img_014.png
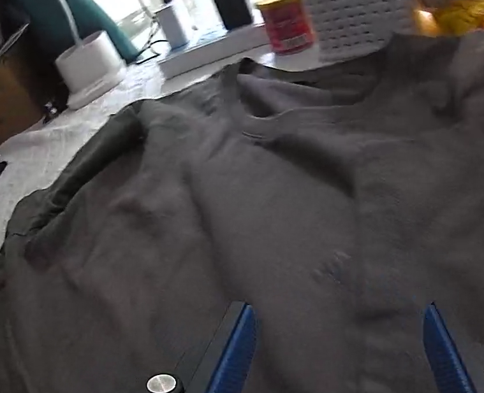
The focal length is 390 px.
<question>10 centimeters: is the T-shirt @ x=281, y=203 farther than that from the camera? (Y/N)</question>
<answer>Y</answer>
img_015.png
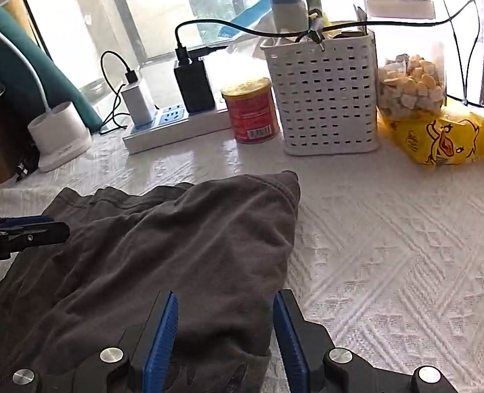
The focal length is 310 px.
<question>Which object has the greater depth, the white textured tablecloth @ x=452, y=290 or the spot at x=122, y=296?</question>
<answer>The spot at x=122, y=296</answer>
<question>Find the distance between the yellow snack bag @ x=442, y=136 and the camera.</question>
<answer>21.8 centimeters</answer>
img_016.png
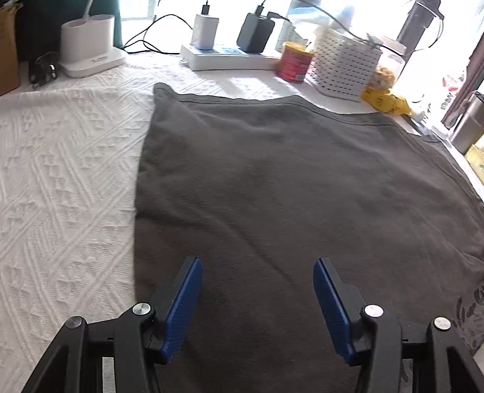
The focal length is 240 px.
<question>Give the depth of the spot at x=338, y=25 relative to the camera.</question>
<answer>32.0 centimeters</answer>
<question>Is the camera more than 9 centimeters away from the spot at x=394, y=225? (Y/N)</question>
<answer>Y</answer>
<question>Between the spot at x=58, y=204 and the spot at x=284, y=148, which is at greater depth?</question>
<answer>The spot at x=284, y=148</answer>
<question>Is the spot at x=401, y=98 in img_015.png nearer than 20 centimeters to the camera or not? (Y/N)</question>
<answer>N</answer>
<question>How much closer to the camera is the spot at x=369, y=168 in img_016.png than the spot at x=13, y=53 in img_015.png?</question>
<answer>10.3 centimeters</answer>
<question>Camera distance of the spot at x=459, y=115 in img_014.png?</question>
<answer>20.0 centimeters</answer>
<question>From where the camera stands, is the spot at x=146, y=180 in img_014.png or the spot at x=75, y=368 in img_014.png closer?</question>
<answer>The spot at x=75, y=368 in img_014.png</answer>
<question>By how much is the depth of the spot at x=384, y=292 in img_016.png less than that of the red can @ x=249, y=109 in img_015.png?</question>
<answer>17.3 centimeters</answer>
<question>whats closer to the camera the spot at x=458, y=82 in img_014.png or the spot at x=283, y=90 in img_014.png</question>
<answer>The spot at x=458, y=82 in img_014.png</answer>
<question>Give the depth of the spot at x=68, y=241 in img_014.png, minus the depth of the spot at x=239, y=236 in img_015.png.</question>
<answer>10.6 centimeters</answer>
